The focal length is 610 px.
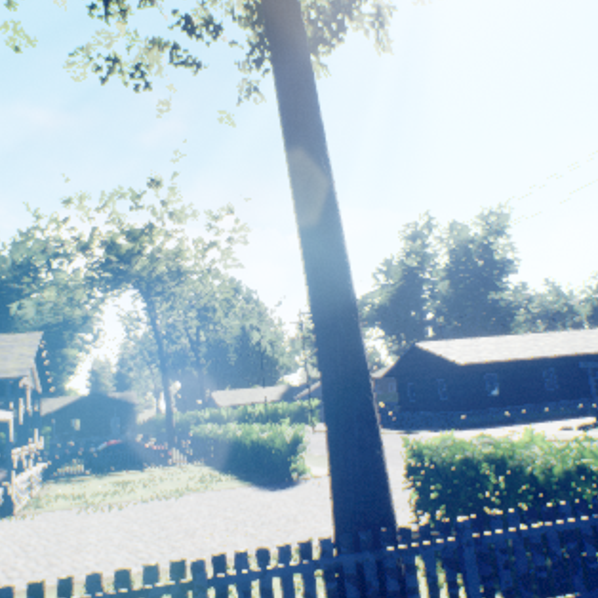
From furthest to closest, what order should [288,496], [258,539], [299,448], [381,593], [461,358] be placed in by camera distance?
[461,358] → [299,448] → [288,496] → [258,539] → [381,593]

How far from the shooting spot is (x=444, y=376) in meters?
48.0

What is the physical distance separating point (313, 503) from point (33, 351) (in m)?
12.2

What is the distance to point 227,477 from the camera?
25.5 meters

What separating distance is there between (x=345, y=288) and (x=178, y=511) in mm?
12422

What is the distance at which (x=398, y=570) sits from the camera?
23.2ft

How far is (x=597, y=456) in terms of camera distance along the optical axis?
26.9 ft

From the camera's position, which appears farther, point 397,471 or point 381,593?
point 397,471

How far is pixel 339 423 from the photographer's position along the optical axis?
7.35 meters

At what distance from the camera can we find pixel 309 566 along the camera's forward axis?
21.3 ft

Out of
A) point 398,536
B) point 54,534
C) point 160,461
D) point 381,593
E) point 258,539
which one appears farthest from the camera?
point 160,461

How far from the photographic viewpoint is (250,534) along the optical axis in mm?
13554

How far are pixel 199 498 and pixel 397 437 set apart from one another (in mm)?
22584

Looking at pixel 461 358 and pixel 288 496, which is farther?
pixel 461 358

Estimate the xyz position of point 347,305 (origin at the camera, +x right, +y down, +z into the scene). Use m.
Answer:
(0.56, 0.09, 7.62)

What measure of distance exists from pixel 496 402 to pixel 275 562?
3878cm

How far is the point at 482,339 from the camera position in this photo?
52416 mm

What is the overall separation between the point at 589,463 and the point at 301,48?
6.69 m

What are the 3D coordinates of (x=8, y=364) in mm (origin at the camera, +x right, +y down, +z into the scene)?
(-10259, 2335, 20545)

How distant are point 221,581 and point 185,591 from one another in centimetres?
38

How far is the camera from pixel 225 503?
1823 cm

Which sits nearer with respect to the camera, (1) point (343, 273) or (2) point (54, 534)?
(1) point (343, 273)

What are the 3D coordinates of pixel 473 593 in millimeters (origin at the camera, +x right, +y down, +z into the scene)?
(1872, 3236, 6946)
